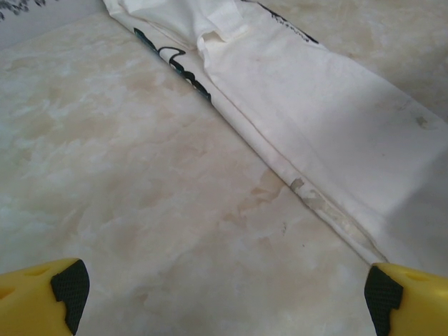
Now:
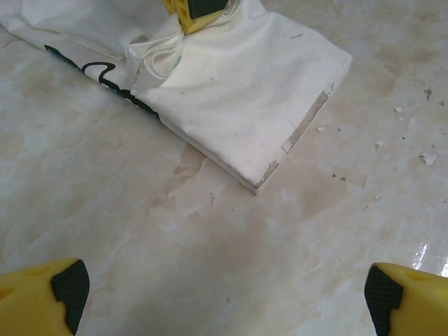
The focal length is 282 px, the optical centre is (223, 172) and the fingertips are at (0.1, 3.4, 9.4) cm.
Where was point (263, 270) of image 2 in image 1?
[326, 319]
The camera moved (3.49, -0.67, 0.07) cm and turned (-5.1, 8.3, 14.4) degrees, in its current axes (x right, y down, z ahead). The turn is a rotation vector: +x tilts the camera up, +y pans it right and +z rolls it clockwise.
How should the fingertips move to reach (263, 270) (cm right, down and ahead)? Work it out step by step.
Match in image 1: (326, 319)
Lens distortion: small
Without the rotation = (326, 319) rotated by (5.1, -8.3, -14.4) degrees = (306, 260)
Disparity in x = 306 - 263 = 43 px
Pixels from centre = 306 - 223 = 83 px
Depth = (focal length × move right - pixels from centre × move ahead) / disparity = (282 × 3.49 - 83 × 0.07) / 43 = (984.18 - 5.81) / 43 = 978.37 / 43 = 22.8 cm
Right of the camera = (x - centre x) × depth / focal length = (263 - 223) × 22.8 / 282 = 3.2 cm
Down from the camera = (y - centre y) × depth / focal length = (270 - 172) × 22.8 / 282 = 7.9 cm
Offset = (right, down, depth) - fingertips = (3.2, 7.9, 22.8) - (0.1, 3.4, 9.4) = (3.1, 4.5, 13.4) cm
Between the fingers? no
